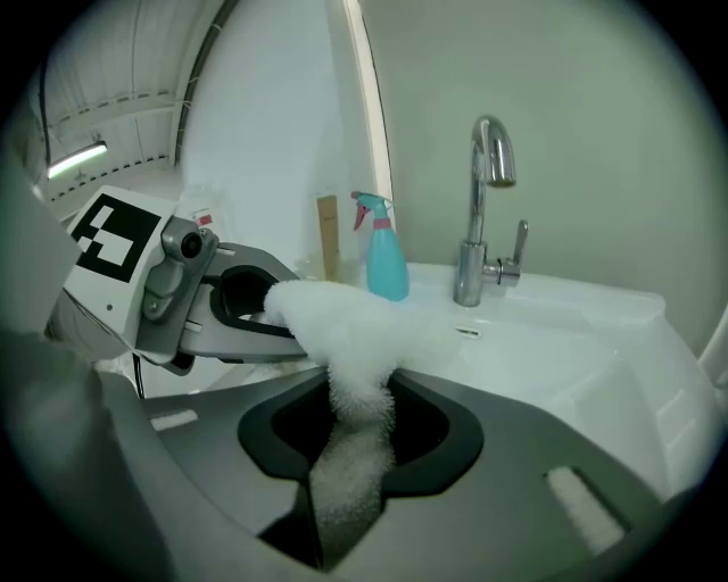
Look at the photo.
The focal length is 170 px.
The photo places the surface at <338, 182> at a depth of 0.389 m.
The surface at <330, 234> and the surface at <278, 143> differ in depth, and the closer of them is the surface at <330, 234>.
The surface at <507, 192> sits 0.321 m from the camera.
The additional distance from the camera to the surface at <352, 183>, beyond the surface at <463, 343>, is 0.151 m.
